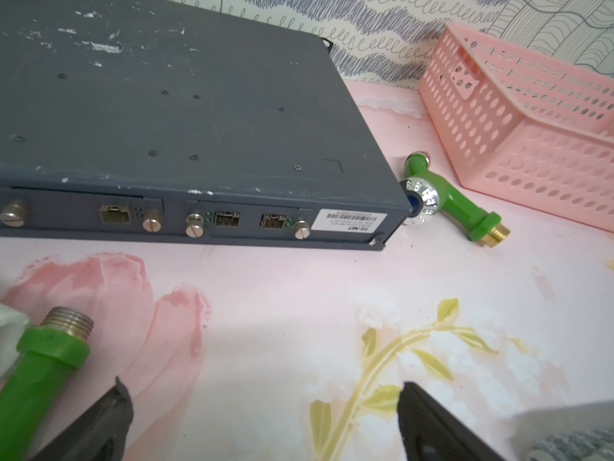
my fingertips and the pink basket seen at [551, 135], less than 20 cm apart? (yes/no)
No.

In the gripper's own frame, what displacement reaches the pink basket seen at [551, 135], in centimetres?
You'd move 25.5 cm to the right, 5.6 cm up and 19.8 cm forward.

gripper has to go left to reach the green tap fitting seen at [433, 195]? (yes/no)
No.

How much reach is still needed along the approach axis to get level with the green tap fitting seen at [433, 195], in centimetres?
I'd say 15.1 cm.

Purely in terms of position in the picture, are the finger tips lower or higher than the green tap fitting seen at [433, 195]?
In the picture, the finger tips appear lower than the green tap fitting seen at [433, 195].

